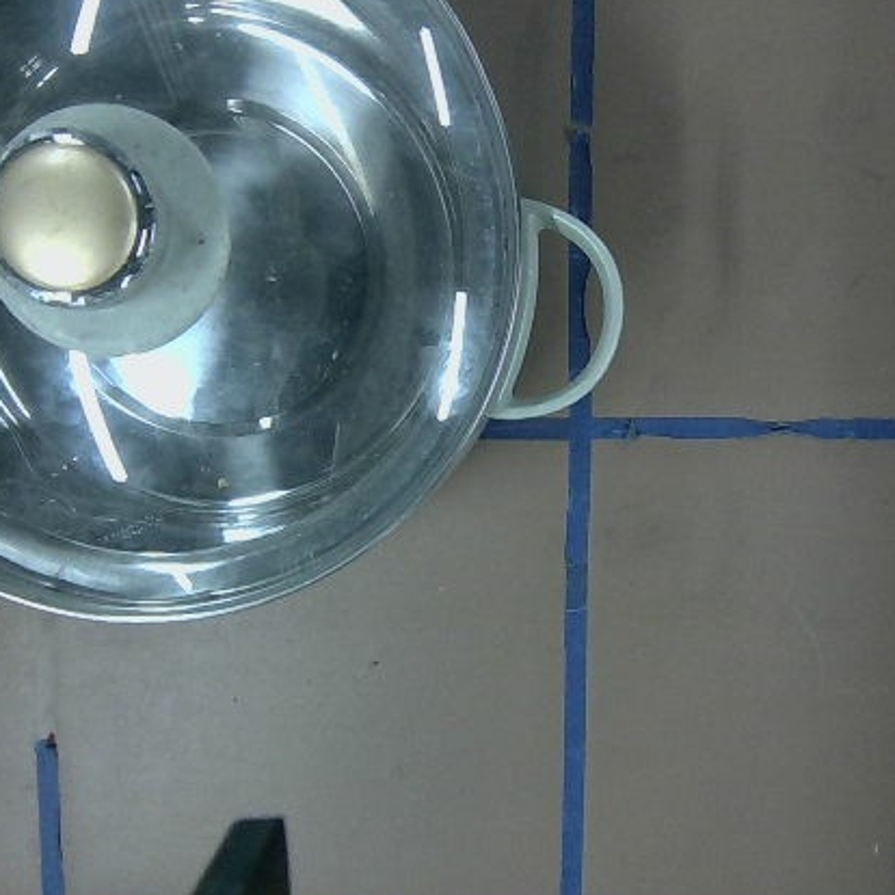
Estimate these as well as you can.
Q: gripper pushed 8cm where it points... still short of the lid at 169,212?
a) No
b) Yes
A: b) Yes
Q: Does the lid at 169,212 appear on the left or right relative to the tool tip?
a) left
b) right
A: a) left
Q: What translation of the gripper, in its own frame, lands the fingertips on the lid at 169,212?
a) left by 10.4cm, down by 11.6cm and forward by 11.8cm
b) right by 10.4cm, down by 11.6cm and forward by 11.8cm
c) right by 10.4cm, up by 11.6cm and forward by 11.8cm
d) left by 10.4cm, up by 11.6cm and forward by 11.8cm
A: d) left by 10.4cm, up by 11.6cm and forward by 11.8cm
